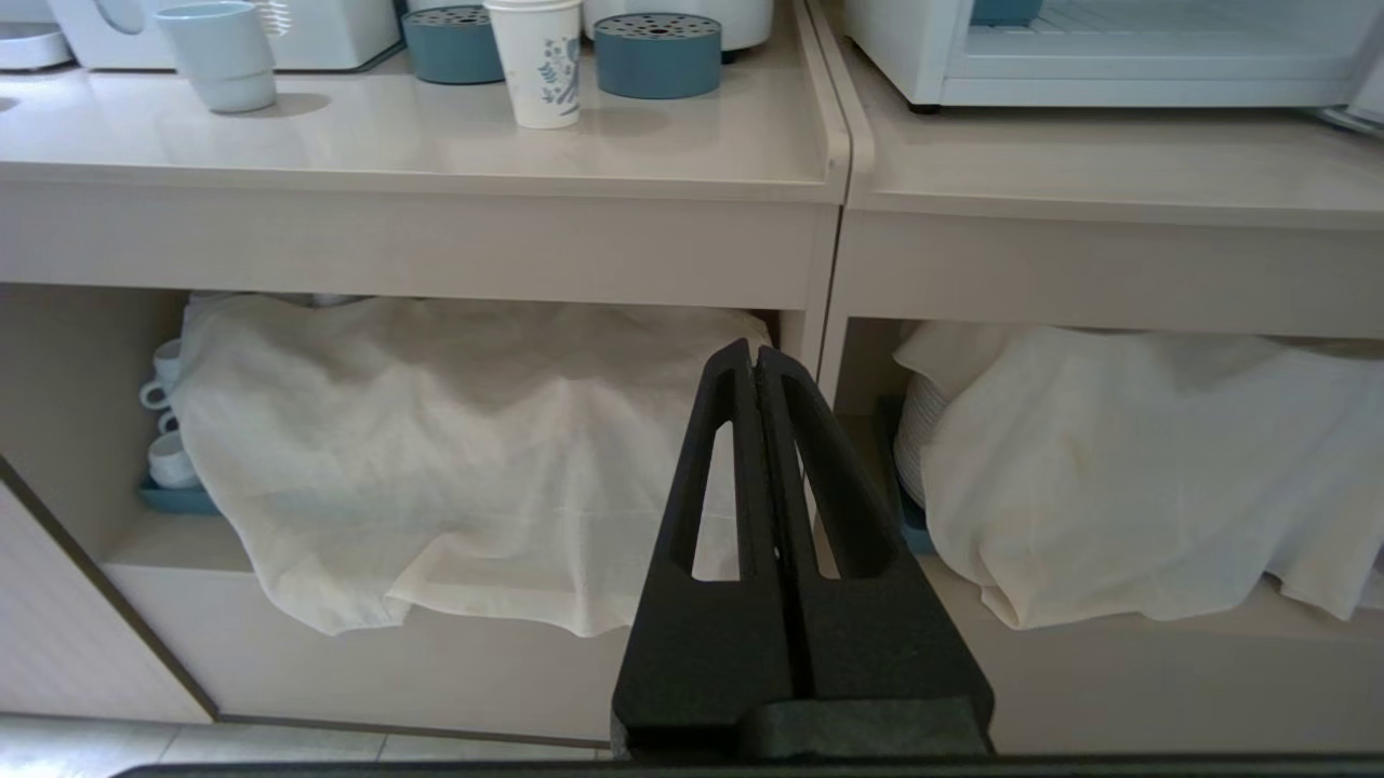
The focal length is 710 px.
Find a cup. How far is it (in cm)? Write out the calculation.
Position in the image: (218, 41)
Endpoints: (178, 70), (267, 39)
Apparent size = sqrt((267 - 178)^2 + (70 - 39)^2) = 94 px
Physical size: about 7.4 cm
Distance from the camera = focal length * physical size / apparent size = 710 * 7.4 / 94 = 55.9 cm
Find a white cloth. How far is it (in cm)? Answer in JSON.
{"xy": [435, 439], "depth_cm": 78.3}
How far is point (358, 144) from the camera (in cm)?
53.8
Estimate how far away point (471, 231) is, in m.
0.52
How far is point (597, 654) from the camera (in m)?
0.88
